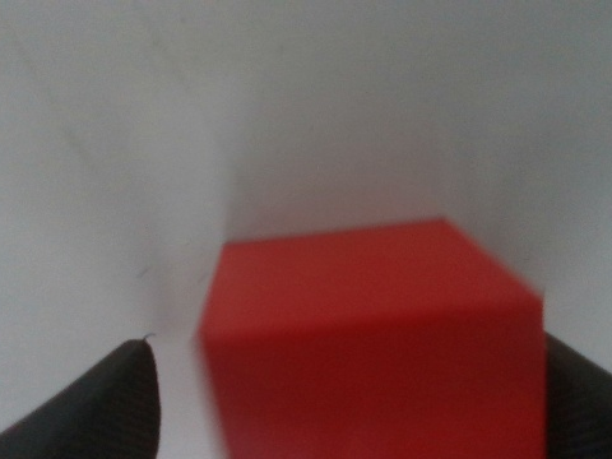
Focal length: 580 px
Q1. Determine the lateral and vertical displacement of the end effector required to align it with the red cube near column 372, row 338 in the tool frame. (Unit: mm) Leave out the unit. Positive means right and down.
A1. [6, -20]

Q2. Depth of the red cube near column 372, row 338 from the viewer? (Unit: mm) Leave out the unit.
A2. 97

